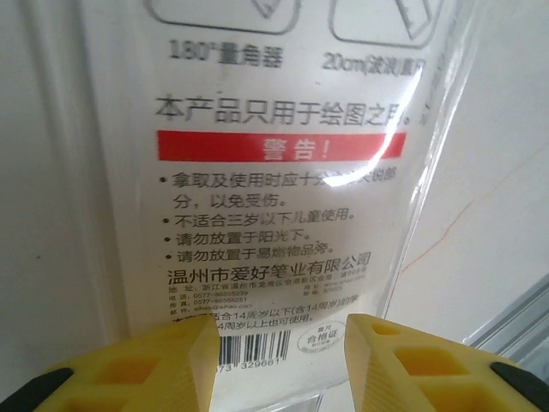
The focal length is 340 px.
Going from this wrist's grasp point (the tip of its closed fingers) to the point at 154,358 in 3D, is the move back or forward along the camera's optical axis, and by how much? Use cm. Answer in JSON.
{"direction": "back", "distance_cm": 2.4}

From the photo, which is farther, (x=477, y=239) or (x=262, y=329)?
(x=477, y=239)

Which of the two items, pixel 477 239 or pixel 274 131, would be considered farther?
pixel 477 239

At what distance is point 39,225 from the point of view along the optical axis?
62 mm

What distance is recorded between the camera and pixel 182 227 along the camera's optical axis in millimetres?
72

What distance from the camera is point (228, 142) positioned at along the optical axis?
2.65 inches

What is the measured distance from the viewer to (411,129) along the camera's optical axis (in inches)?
3.38

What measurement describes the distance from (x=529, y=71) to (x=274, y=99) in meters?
0.089

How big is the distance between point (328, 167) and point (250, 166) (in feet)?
0.059

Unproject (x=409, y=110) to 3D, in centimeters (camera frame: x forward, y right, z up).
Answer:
(8.2, 3.3, 2.3)

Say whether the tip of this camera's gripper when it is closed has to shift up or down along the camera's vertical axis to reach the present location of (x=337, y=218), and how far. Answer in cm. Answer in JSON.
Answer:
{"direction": "up", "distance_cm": 3.2}

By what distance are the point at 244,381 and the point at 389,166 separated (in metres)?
0.078

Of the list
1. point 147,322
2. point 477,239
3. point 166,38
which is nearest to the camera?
point 166,38

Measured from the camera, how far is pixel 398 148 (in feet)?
0.279

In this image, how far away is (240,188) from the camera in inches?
2.86

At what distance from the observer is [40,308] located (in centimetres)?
6.9

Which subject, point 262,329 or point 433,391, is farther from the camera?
point 262,329

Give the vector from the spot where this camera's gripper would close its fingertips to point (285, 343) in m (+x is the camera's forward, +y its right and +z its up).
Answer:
(0.009, 0.002, -0.007)

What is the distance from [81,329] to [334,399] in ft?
0.367

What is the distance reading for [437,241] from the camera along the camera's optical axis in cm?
11.9

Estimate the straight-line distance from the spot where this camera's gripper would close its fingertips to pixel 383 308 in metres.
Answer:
0.047

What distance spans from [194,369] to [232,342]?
24mm

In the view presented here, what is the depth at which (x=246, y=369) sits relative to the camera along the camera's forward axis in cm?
10.3

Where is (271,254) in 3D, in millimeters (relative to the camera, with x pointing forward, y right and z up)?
(83, -1, -12)

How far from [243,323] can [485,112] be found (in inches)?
3.75

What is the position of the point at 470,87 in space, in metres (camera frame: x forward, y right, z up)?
(0.095, 0.056, 0.034)

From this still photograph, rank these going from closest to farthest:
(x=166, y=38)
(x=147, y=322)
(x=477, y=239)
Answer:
(x=166, y=38)
(x=147, y=322)
(x=477, y=239)
